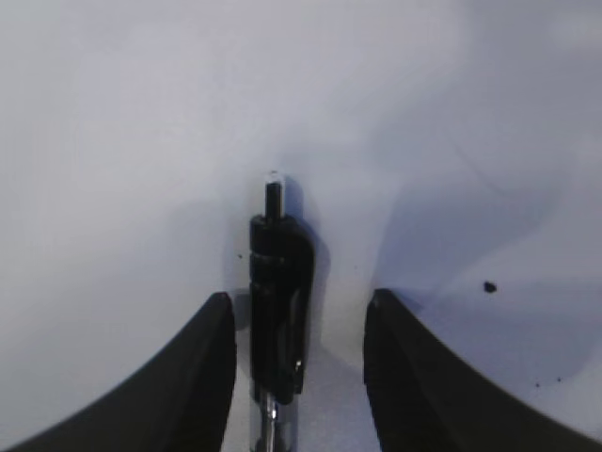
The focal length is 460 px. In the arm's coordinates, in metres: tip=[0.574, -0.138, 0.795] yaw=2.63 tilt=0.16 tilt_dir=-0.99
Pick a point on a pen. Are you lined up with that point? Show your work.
Pen: at (280, 245)
Spot straight below the gripper: (298, 305)
Offset right in the picture ≈ -0.004 m
Offset up in the picture ≈ 0.020 m
Picture right, in the arm's axes = (cos(yaw), sin(yaw)) = (cos(2.63), sin(2.63)) = (-0.872, 0.490)
Picture up, in the arm's axes = (-sin(yaw), cos(yaw)) = (-0.490, -0.872)
Move = offset right · picture right + offset up · picture up = -0.004 · (-0.872, 0.490) + 0.020 · (-0.490, -0.872) = (-0.006, -0.019) m
New position = tip + move = (0.574, -0.138) + (-0.006, -0.019) = (0.568, -0.157) m
Distance to move = √((-0.006)² + (-0.019)²) = 0.01992 m
Lined up (within 0.02 m)? 0.01992 < 0.02, so yes
